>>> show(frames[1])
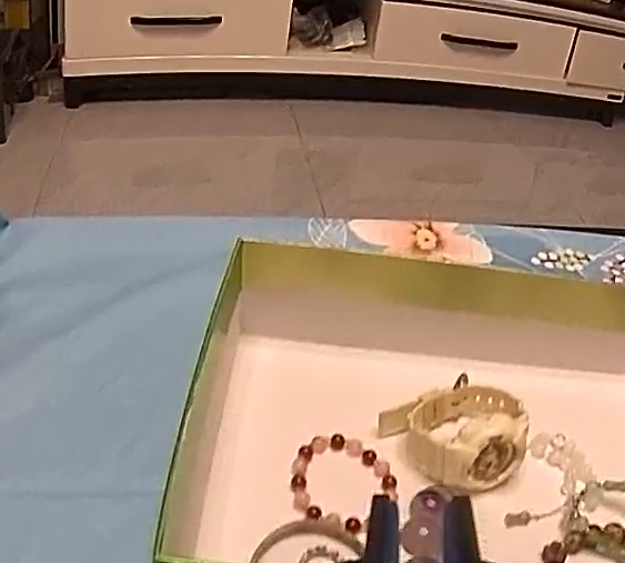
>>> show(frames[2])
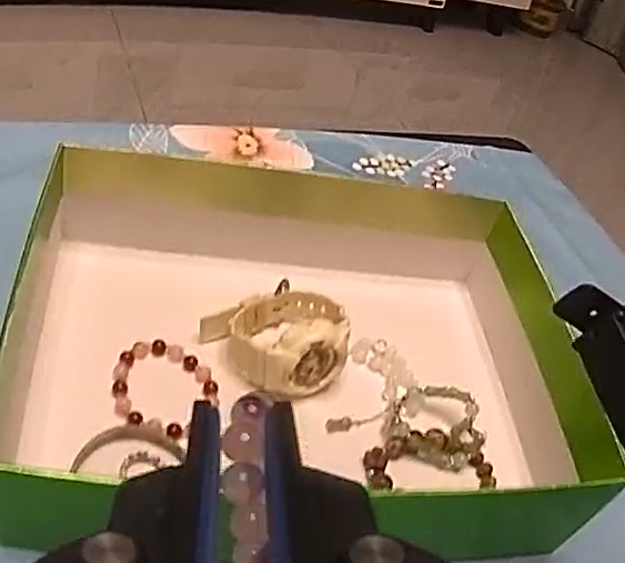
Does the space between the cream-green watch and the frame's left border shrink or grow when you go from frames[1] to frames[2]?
shrink
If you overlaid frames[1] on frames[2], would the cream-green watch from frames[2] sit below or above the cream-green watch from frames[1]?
above
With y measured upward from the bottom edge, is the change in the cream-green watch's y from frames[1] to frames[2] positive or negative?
positive
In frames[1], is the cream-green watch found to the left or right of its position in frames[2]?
right
